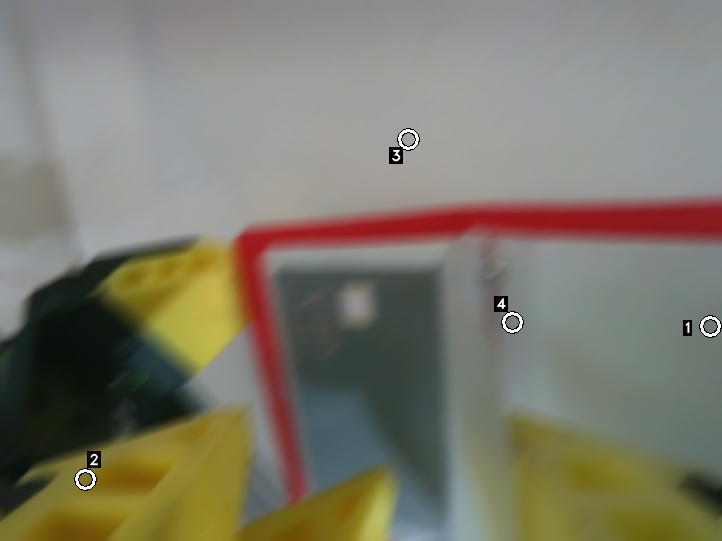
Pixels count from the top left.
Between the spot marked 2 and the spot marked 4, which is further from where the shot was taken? In terms of distance to the camera, between the spot marked 4 and the spot marked 2 the larger belongs to the spot marked 4.
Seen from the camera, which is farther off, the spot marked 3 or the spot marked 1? In terms of distance to the camera, between the spot marked 3 and the spot marked 1 the larger belongs to the spot marked 3.
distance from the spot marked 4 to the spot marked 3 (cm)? The direct distance between the spot marked 4 and the spot marked 3 works out to 5.7 cm.
